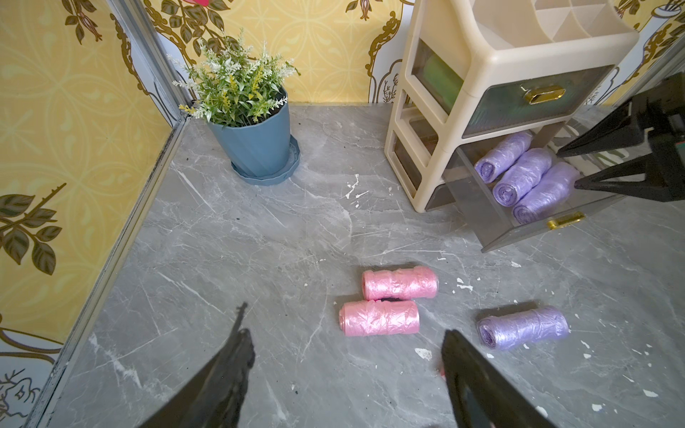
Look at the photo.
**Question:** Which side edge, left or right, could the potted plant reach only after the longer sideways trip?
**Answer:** right

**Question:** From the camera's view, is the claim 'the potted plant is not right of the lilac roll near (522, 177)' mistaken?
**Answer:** no

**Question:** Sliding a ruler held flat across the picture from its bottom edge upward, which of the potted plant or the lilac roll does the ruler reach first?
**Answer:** the lilac roll

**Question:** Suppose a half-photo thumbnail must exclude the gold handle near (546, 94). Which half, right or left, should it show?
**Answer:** left

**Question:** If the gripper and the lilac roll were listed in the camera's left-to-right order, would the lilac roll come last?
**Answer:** yes

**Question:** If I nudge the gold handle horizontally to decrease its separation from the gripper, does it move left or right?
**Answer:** left

